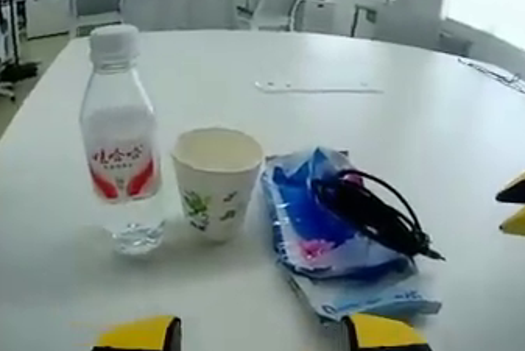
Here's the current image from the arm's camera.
In standard pixel coordinates, does the bottle at (116, 116) have a larger x-coordinate than the paper cup?
(A) no (B) yes
A
To tow the bottle at (116, 116) farther from the paper cup, which way should the robot drag it, right or left?
(A) right (B) left
B
